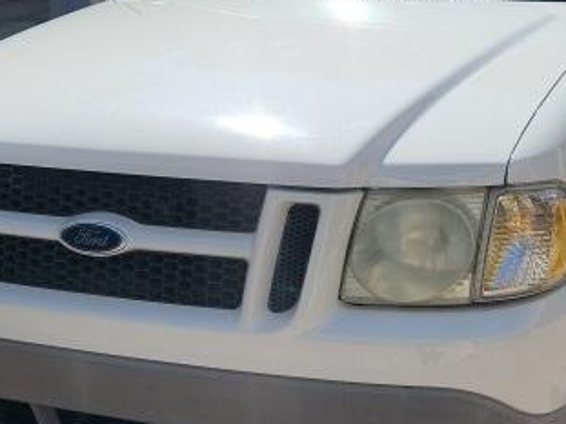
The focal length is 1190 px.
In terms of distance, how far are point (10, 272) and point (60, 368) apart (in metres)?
0.28

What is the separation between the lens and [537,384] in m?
2.50

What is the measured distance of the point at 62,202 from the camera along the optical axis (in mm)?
2739

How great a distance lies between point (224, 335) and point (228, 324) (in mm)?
24

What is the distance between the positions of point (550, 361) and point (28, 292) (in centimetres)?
118

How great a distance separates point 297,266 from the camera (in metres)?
2.51

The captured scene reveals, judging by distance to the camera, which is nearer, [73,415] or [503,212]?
[503,212]

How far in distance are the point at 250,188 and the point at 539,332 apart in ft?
2.22

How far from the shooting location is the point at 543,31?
3.16m

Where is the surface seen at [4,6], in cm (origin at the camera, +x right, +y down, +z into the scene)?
(-380, -281, 1619)

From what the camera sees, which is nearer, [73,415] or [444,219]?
[444,219]

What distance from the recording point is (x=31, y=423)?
304 centimetres

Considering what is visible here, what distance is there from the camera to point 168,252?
2.58 m

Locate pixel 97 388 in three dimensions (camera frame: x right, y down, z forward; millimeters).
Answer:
(-413, 392, 2684)

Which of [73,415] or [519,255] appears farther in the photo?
[73,415]

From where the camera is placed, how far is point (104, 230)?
8.70ft

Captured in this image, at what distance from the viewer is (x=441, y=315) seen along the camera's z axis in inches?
97.5

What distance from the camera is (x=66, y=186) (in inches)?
108

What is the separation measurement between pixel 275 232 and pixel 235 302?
0.62 ft

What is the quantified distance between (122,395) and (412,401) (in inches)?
25.7

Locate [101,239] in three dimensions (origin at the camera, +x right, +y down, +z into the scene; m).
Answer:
(-0.40, 0.06, 2.65)
